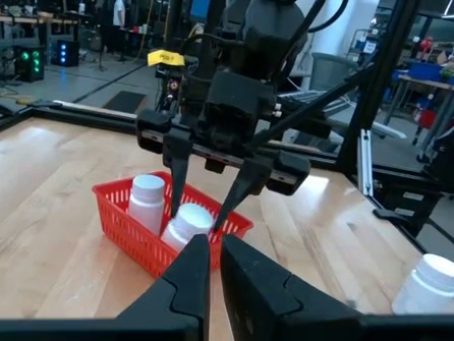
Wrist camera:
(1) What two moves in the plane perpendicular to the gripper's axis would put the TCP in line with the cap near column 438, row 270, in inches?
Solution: right: 9.1 in and down: 4.9 in
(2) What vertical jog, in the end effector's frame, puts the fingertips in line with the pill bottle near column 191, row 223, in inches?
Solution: down: 3.4 in
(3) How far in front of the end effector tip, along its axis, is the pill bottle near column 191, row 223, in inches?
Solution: 7.5 in
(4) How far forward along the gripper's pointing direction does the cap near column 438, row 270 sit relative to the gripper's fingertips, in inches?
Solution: 6.6 in
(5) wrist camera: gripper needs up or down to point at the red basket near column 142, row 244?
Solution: down
